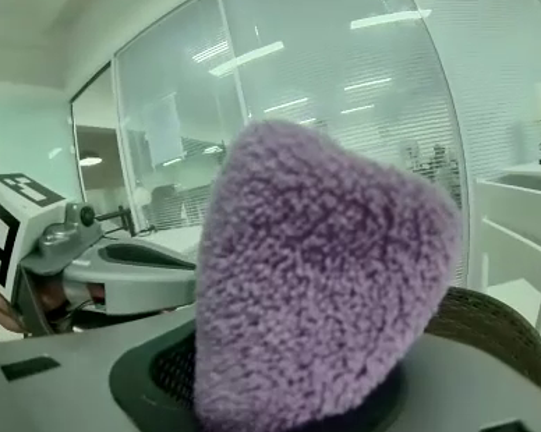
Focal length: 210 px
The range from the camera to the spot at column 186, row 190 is 1.36 m.
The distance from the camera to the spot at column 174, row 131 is 1.29 m.
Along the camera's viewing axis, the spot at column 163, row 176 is 1.40 m out.
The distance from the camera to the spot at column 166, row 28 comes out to 1.10 m.
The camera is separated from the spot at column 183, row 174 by 1.34 m.
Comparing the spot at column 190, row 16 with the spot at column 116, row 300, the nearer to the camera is the spot at column 116, row 300.
